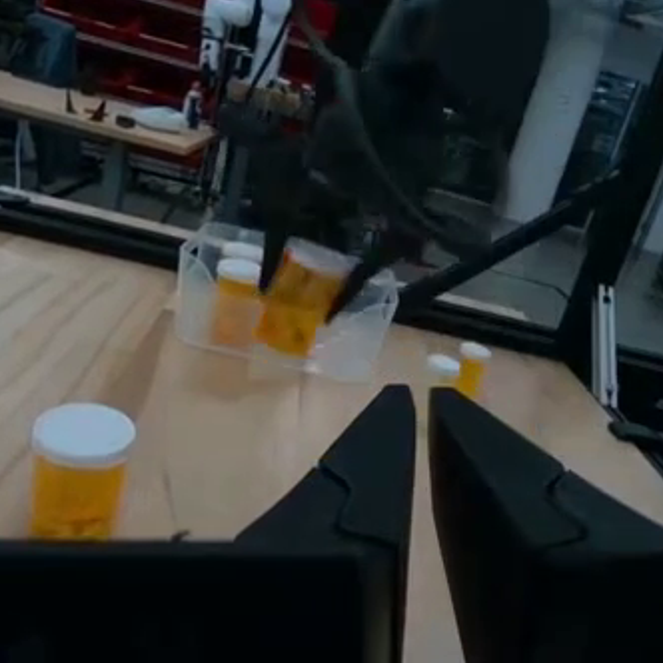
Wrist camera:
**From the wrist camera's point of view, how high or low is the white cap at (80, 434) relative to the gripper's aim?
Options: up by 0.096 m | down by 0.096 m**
down by 0.096 m

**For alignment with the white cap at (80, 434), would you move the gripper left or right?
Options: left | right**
left

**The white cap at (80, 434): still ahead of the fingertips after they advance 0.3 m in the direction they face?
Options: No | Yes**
No

